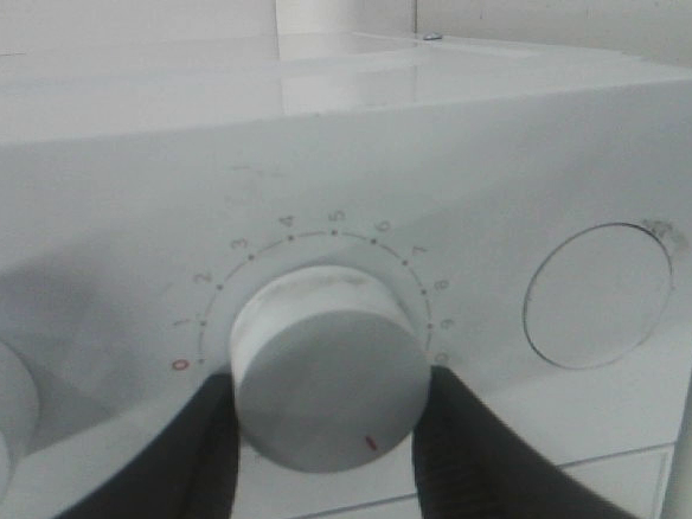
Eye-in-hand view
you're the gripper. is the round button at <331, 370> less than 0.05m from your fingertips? Yes.
